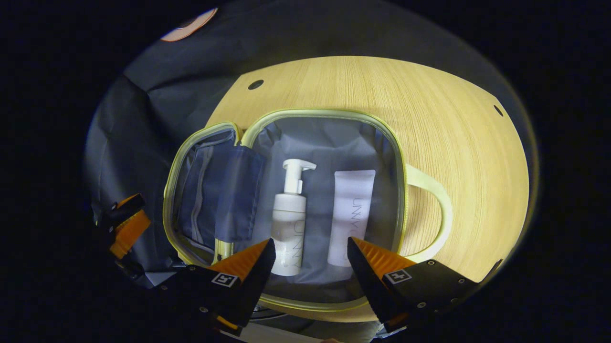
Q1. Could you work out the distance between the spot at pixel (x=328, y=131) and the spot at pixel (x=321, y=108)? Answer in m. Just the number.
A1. 0.044

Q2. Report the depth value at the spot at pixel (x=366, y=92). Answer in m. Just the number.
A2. 0.287

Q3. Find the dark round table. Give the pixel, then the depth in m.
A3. not found

